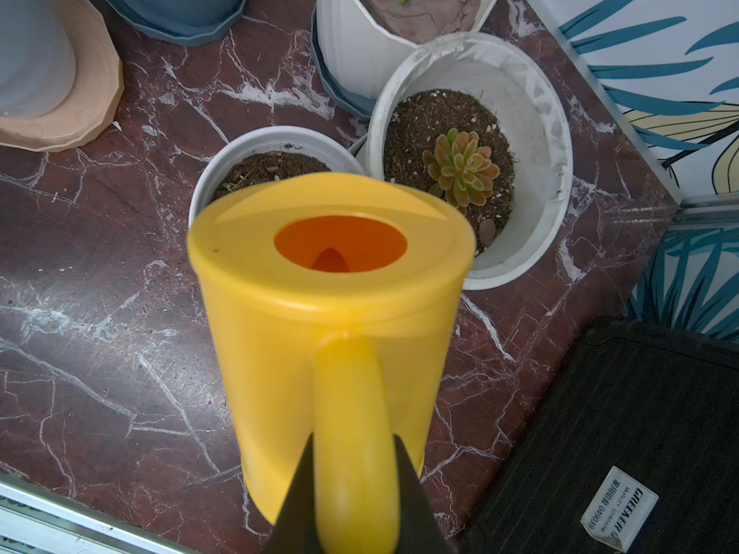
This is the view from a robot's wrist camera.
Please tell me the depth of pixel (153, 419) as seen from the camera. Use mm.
About 300 mm.
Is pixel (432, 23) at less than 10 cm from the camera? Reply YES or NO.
NO.
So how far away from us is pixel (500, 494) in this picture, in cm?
About 7.9 cm.
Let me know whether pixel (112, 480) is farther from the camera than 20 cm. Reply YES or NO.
YES.
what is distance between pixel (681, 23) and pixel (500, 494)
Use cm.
About 53.2 cm.
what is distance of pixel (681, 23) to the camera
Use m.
About 0.363 m.
